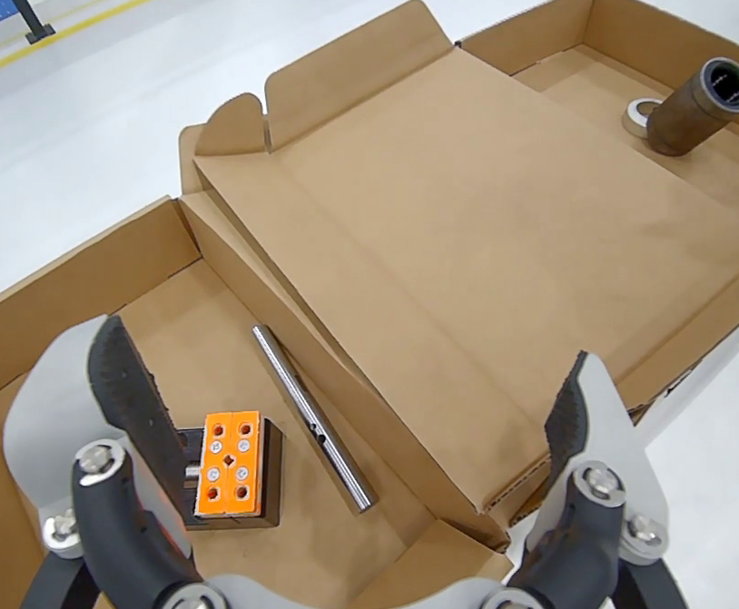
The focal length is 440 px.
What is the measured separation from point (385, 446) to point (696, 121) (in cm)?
38.3

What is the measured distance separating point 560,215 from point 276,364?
221 millimetres

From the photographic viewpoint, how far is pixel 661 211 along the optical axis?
299 millimetres

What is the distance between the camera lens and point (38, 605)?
68mm

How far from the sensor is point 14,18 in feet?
7.039

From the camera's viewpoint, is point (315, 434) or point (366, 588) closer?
point (366, 588)

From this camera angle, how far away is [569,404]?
10.4 centimetres

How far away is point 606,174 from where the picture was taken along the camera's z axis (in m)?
0.320

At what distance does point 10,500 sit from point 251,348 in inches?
7.29

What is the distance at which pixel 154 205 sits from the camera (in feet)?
1.045

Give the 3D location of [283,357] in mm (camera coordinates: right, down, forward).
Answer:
(-62, 38, 311)

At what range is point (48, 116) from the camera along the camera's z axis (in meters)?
1.744

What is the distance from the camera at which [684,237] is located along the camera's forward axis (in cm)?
28.7

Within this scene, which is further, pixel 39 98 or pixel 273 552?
pixel 39 98

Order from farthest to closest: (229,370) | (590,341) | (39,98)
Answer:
(39,98), (229,370), (590,341)

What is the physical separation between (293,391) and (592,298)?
0.198 m

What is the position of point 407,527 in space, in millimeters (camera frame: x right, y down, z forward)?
(23, 132, 250)

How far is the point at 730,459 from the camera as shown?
0.878 ft

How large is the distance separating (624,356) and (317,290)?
0.590 ft

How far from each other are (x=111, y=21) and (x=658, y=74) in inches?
103.93

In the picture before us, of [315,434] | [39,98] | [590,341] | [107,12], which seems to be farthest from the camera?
[107,12]

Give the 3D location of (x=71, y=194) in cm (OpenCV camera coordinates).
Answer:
(-104.6, -38.9, 147.6)

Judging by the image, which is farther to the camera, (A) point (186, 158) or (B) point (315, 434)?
(A) point (186, 158)
